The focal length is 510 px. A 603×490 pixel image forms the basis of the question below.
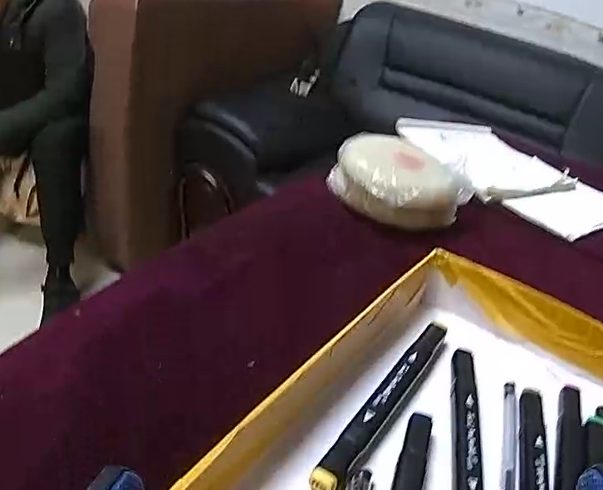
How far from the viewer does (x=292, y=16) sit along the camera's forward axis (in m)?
1.58

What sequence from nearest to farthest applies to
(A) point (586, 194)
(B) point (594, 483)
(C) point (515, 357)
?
(B) point (594, 483), (C) point (515, 357), (A) point (586, 194)

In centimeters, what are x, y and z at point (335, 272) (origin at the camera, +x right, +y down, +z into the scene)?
(2.5, 2.0, 36.7)

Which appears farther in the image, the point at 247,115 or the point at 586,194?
the point at 247,115

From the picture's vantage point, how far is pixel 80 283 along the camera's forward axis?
1447mm

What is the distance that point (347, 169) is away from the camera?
0.43 m

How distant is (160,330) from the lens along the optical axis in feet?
0.97

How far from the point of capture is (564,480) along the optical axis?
0.21 meters

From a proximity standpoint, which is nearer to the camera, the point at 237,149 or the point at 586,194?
the point at 586,194

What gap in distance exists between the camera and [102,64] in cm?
121.9

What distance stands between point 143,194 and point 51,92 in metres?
0.40

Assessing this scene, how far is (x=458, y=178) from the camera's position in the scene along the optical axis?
0.45m

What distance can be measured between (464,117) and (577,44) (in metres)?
0.53

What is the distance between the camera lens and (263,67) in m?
1.55

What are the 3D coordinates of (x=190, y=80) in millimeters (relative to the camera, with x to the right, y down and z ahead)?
(-309, -456, 1347)

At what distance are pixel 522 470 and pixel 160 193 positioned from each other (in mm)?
1365

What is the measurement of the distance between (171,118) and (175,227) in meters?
0.36

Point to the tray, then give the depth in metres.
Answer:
[584,320], 0.288 metres
